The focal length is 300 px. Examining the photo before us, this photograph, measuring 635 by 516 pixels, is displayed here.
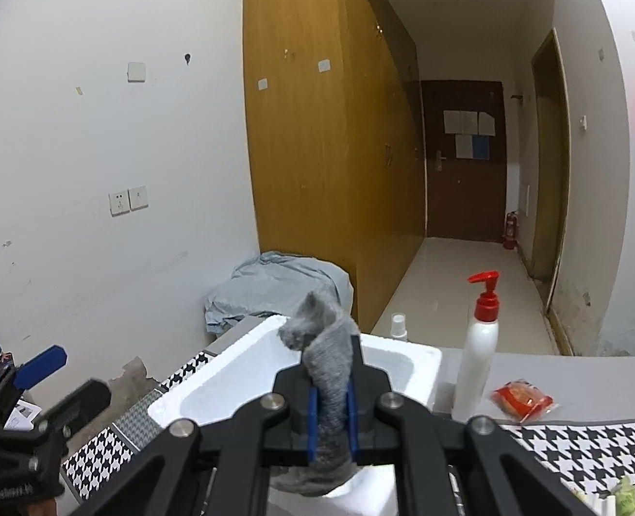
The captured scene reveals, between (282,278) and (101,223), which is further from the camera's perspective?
(282,278)

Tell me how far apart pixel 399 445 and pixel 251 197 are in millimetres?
1657

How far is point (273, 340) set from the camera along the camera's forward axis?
0.290 metres

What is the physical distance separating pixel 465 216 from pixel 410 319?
7.027 feet

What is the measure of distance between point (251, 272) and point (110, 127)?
38.93 inches

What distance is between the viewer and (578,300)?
115.6 centimetres

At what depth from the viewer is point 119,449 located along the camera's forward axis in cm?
28.6

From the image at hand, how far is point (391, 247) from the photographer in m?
2.113

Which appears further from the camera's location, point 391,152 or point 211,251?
point 391,152

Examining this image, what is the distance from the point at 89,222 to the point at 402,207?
2181mm

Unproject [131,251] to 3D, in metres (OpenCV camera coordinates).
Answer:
(-0.730, -0.029, 1.006)

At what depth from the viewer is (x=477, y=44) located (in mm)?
2554

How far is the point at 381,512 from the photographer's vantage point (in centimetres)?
10.5

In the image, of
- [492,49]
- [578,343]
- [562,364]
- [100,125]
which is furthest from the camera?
[492,49]

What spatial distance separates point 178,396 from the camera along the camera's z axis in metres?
0.197

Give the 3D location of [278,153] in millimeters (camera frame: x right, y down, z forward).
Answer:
(-205, -544, 1473)

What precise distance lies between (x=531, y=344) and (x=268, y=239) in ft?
5.695

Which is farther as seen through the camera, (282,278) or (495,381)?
(282,278)

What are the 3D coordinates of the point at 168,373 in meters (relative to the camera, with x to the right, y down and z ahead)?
(-0.690, 0.523, 1.173)

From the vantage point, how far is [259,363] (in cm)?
27.1

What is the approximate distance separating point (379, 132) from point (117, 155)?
1457 millimetres

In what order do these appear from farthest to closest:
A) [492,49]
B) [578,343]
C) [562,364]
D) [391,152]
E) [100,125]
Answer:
[492,49]
[391,152]
[578,343]
[100,125]
[562,364]

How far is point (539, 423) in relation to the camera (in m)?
0.265
